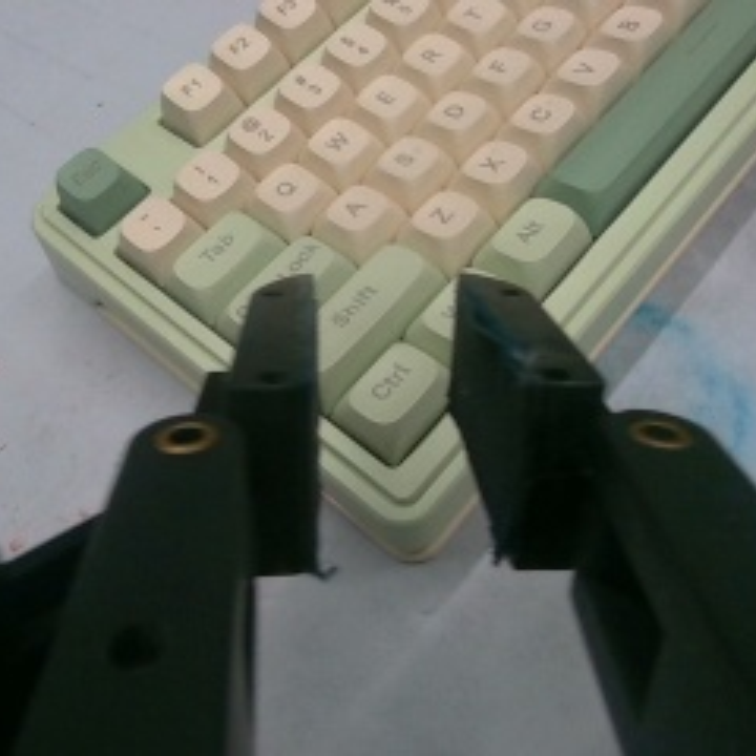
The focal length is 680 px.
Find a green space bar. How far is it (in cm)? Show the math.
Pixel: (603, 171)
Endpoints: (644, 75), (696, 121)
Span in the image = √((696 - 644)² + (121 - 75)²) = 69 px
Real span ≈ 1.7 cm
Distance = focal length · real span / span in the image = 680 · 1.7 / 69 = 16.8 cm
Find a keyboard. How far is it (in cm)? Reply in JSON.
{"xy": [392, 143], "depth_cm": 17.5}
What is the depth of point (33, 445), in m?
0.186
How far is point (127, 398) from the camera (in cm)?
18.7
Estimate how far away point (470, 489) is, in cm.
14.2
